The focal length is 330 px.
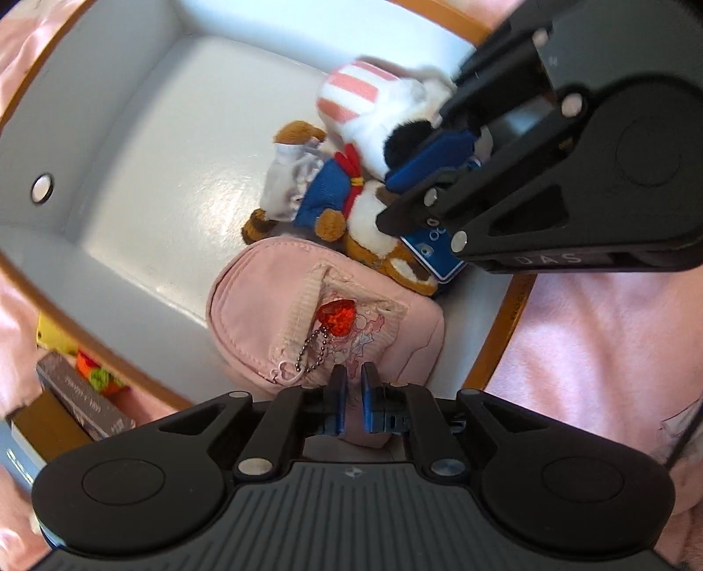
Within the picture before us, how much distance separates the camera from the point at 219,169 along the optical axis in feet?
0.684

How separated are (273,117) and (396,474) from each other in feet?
0.764

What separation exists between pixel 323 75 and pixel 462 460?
253 mm

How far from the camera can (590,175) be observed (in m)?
0.064

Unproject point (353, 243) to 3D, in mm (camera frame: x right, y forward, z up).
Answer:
(0, 165, 25)

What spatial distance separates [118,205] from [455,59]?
259 mm

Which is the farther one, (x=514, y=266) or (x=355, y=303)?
(x=355, y=303)

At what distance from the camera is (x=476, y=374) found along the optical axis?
139mm

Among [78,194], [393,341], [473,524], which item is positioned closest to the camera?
[473,524]

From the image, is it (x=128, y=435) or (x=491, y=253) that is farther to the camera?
(x=491, y=253)

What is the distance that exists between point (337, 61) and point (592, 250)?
0.213m

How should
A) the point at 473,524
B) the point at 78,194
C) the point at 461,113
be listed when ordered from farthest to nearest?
1. the point at 78,194
2. the point at 461,113
3. the point at 473,524

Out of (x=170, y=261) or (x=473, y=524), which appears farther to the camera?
(x=170, y=261)

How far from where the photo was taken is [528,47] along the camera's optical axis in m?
0.087

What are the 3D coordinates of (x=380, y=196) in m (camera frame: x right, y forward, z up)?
(0.014, 0.159, 0.048)

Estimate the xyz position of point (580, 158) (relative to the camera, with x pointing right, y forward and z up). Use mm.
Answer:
(61, 67, 36)

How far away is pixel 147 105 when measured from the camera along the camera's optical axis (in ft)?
0.671

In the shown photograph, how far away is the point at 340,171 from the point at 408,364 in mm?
105

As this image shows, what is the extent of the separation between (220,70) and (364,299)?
220mm

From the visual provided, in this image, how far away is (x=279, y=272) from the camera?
0.154 m

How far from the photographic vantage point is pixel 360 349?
150mm

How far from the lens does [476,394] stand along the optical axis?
9.4 centimetres

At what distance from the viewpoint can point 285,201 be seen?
16.7 cm
